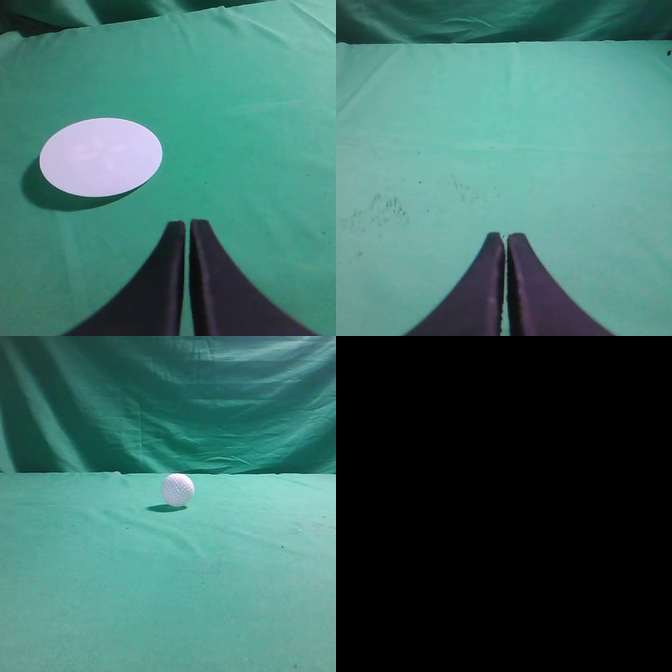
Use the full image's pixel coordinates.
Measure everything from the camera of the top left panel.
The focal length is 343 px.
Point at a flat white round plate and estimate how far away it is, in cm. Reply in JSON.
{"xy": [100, 155], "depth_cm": 34.2}
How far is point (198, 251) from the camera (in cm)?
9.4
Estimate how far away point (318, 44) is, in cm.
51.6
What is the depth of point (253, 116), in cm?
38.8
